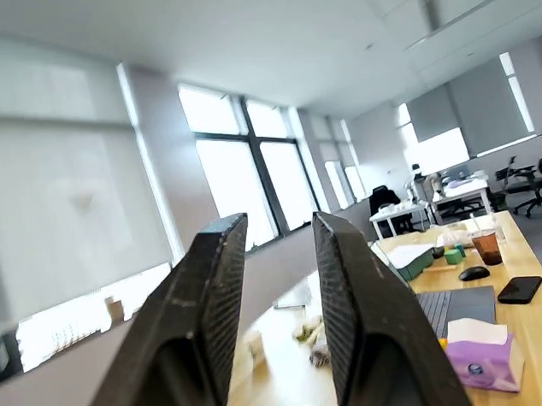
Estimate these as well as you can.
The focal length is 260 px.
Between the surface at (219, 335) and the surface at (344, 292), how far is it in centimeters?
3.3 centimeters
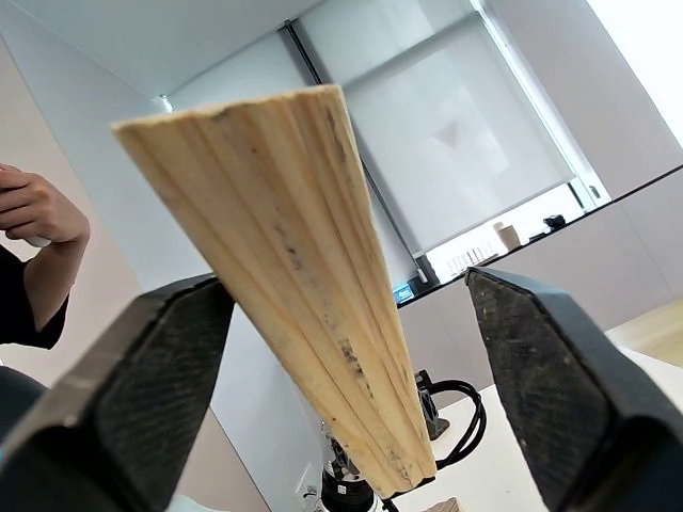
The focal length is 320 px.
Between the surface at (557, 492) and the surface at (155, 318), how far is it in centimeters?
8.3 centimeters
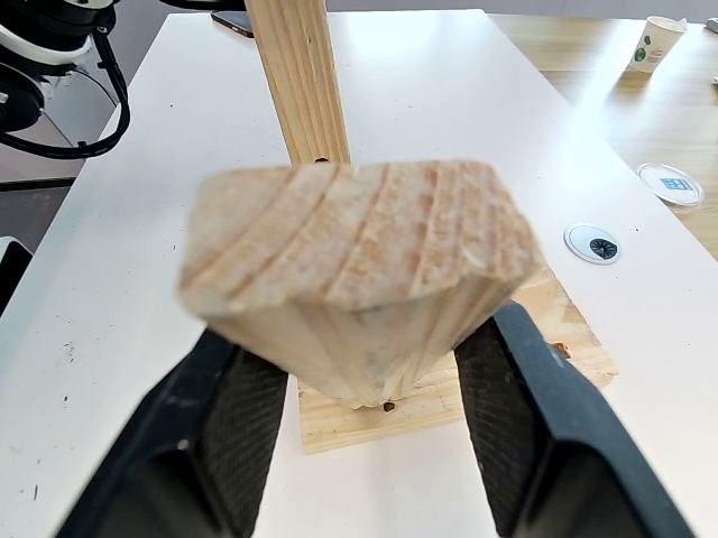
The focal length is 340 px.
Between the surface at (601, 83) and the surface at (606, 218), how far is it in centimeters?
33.9 centimeters
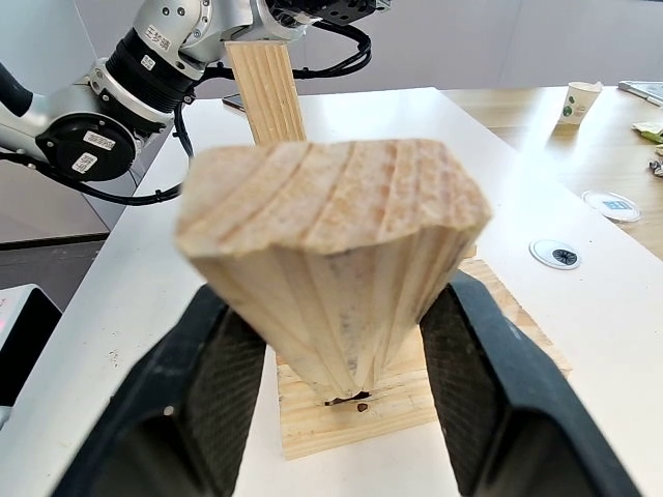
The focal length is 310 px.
Between the surface at (329, 325) and the surface at (585, 257), how far is it in centimeters?
46.2 centimeters
